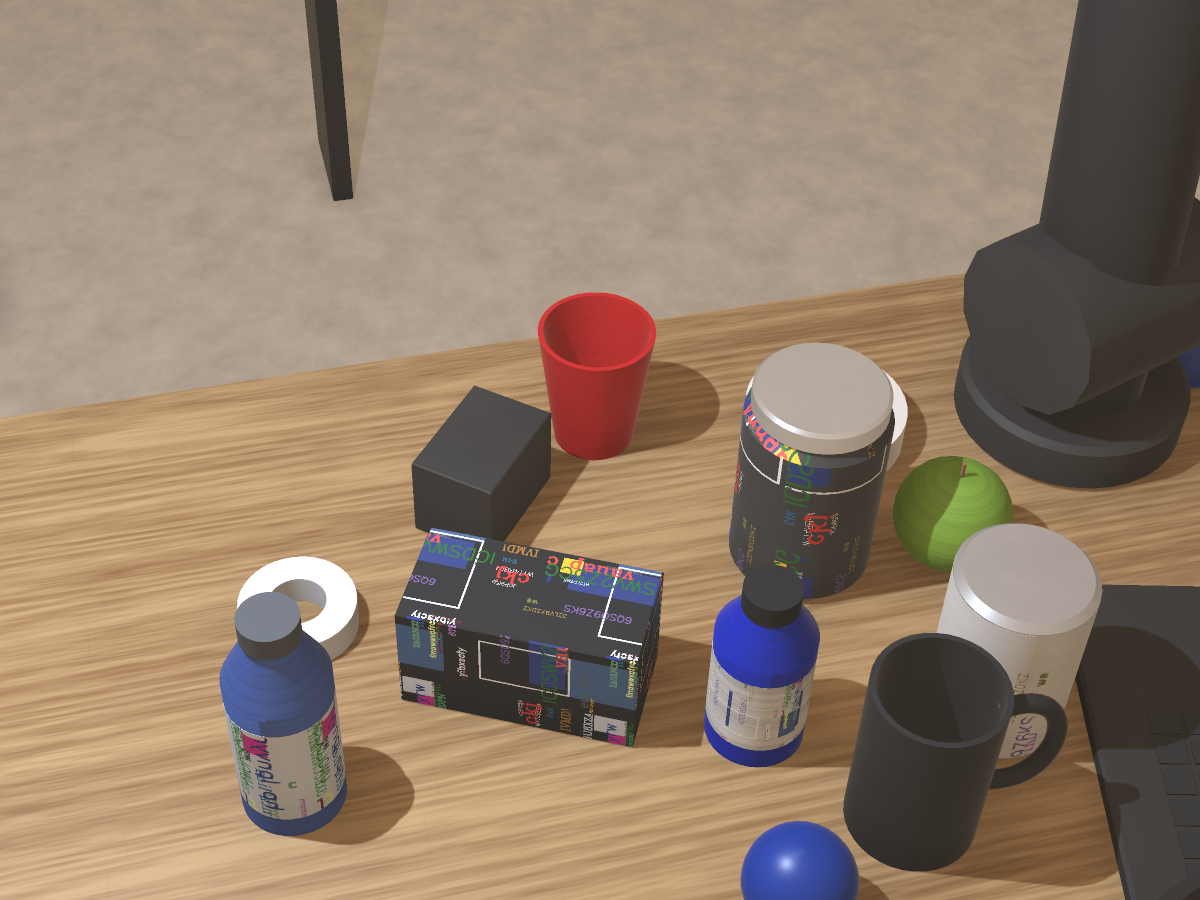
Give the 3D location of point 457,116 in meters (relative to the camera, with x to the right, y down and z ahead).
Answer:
(-0.231, -0.541, 2.999)

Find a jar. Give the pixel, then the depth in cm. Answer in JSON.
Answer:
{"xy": [812, 465], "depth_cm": 96.8}

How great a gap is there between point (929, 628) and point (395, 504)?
12.53 inches

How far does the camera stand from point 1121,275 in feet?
3.403

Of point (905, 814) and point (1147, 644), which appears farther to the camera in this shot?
point (1147, 644)

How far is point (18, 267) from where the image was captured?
2703 mm

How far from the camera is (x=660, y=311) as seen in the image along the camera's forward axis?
267.1cm

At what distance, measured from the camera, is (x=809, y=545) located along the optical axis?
1.011 metres

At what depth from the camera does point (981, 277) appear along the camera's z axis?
1.091m

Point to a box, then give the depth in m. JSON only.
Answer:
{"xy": [482, 466], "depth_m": 1.041}

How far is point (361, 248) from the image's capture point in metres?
2.754

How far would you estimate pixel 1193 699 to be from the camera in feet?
3.254

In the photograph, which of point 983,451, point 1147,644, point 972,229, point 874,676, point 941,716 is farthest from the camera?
point 972,229

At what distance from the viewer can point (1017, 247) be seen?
105.2cm

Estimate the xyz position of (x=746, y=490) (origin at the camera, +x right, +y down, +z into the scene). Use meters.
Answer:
(0.080, 0.022, 1.013)

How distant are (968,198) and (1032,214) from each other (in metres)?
0.101

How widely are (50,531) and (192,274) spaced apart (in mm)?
1682

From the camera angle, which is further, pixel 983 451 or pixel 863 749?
pixel 983 451

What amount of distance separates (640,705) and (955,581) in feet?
0.585
